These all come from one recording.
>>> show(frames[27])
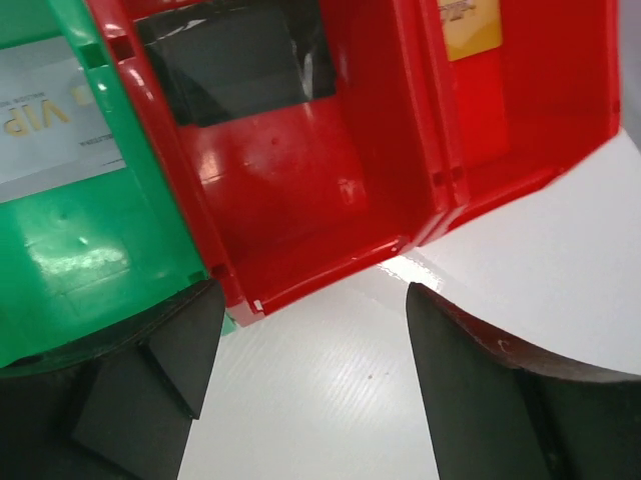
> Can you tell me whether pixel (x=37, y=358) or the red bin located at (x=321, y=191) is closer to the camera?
pixel (x=37, y=358)
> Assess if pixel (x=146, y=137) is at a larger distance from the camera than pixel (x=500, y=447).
yes
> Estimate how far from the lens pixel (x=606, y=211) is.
342 mm
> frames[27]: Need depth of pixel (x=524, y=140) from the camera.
270 mm
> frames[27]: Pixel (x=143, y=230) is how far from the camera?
216 mm
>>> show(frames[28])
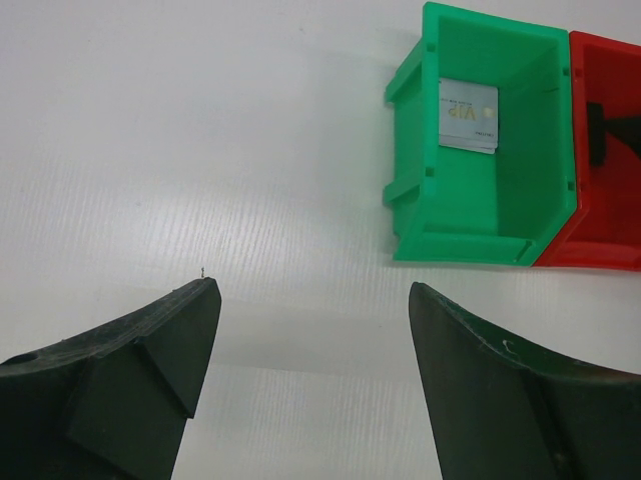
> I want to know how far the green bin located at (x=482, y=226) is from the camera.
346 mm
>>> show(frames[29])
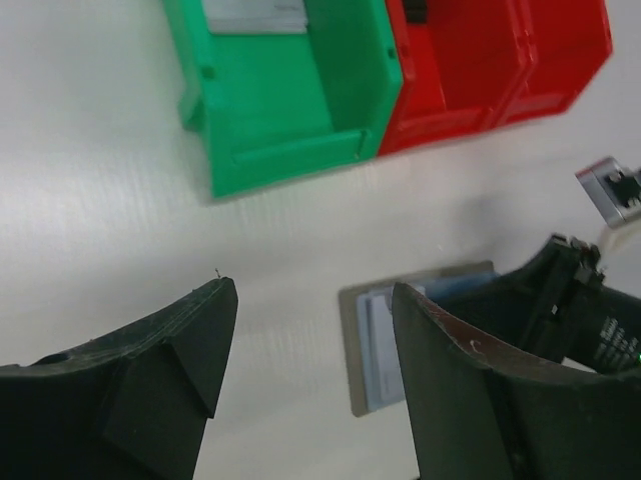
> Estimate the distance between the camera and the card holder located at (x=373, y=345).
314 mm
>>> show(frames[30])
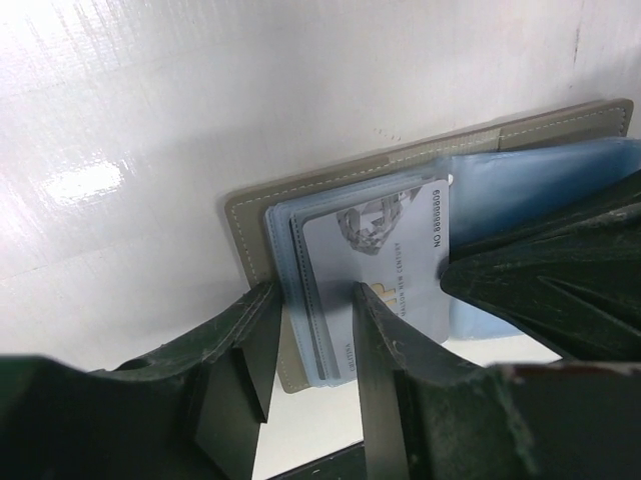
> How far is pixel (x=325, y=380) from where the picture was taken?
173 mm
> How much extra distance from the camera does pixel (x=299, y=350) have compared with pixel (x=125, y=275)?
33 mm
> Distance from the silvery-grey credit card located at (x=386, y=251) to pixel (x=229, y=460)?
88 mm
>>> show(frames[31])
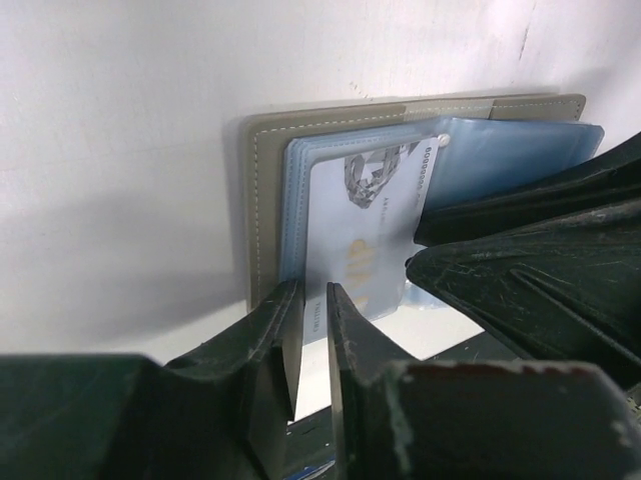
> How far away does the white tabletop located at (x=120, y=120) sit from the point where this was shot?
98 mm
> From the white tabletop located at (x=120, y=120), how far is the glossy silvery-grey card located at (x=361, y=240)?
88 mm
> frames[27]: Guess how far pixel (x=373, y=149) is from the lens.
226 mm
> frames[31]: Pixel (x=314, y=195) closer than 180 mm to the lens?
yes
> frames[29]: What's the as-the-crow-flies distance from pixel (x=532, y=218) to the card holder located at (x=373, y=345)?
230 mm
